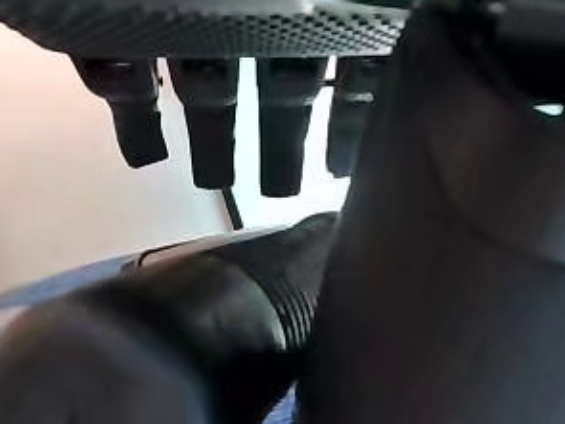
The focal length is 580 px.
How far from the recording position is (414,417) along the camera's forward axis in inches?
2.36

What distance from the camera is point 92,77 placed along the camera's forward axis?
13.2 centimetres

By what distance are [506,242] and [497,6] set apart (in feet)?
0.07

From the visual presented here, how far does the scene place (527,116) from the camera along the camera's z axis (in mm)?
49

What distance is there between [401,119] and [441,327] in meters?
0.02

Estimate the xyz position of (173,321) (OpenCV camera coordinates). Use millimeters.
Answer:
(-15, 15, 78)

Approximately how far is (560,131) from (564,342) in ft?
0.06

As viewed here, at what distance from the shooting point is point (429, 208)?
5.6 cm

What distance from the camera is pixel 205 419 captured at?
7.3cm

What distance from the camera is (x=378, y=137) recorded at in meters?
0.06

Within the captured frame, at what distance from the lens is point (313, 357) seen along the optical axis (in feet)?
0.24

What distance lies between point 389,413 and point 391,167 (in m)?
0.03

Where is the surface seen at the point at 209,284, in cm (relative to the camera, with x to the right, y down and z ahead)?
(-1.1, 1.1, 9.1)

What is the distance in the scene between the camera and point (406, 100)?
5.9 centimetres

